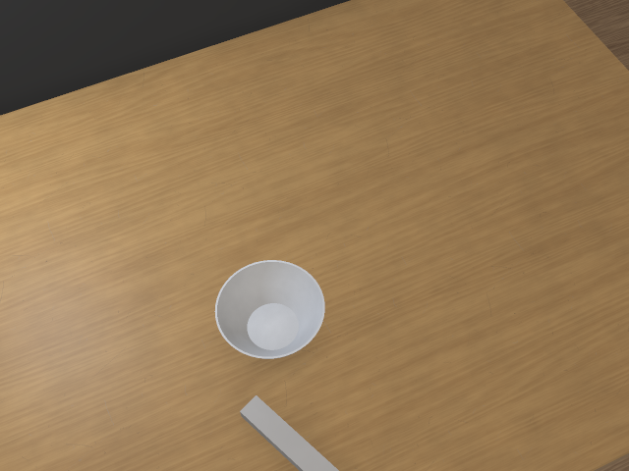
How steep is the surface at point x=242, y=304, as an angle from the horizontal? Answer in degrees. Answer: Approx. 56°
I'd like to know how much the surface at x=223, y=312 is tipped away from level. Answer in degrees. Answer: Approx. 63°
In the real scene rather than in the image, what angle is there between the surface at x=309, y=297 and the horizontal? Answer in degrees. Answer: Approx. 59°
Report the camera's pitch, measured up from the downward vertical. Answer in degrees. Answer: Approx. 32°
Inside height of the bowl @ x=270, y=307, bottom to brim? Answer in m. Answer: Approx. 0.055 metres
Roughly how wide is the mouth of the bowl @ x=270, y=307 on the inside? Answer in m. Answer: Approx. 0.133 metres
